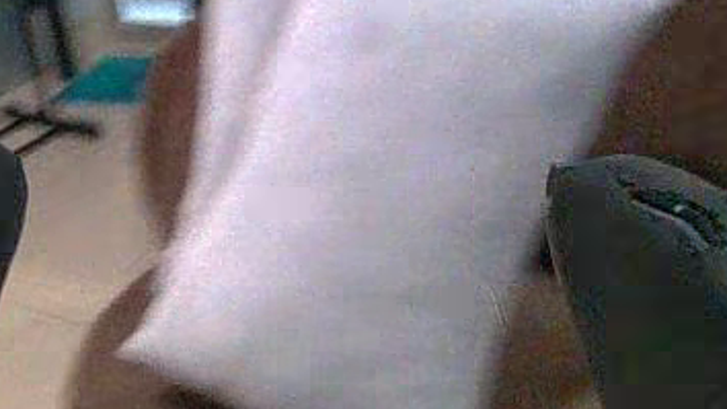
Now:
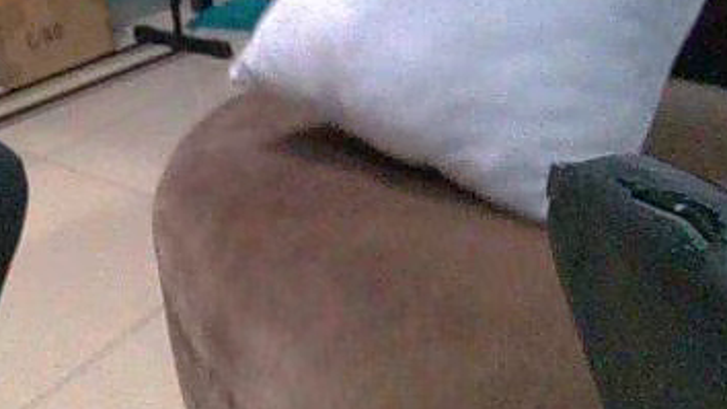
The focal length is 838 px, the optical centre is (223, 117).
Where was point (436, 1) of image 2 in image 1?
[307, 329]
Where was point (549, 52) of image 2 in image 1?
[402, 376]
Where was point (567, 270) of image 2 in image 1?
on the gripper
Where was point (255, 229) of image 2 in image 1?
out of view
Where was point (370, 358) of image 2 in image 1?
out of view
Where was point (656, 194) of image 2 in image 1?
on the gripper
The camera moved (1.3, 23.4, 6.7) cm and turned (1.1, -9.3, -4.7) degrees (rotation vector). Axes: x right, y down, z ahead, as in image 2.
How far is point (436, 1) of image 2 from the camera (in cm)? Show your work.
Match in image 1: (307, 329)
Lens distortion: small
With the camera's turn undone = (307, 329) rotated by (-1.1, 9.3, 4.7) degrees = (429, 365)
Disparity in y = 365 - 1 = 364 px
Pixels from centre = 365 - 117 = 248 px
Depth = (focal length * move down - pixels from centre * move ahead) / disparity = (838 * 23.4 - 248 * 6.7) / 364 = (19609.2 - 1661.6) / 364 = 17947.6 / 364 = 49.3 cm
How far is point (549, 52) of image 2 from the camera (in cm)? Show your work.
Match in image 1: (402, 376)
Lens distortion: small
With the camera's turn undone = (402, 376) rotated by (-1.1, 9.3, 4.7) degrees = (528, 427)
Disparity in y = 427 - 52 = 375 px
Pixels from centre = 427 - 117 = 310 px
Depth = (focal length * move down - pixels from centre * move ahead) / disparity = (838 * 23.4 - 310 * 6.7) / 375 = (19609.2 - 2077) / 375 = 17532.2 / 375 = 46.8 cm
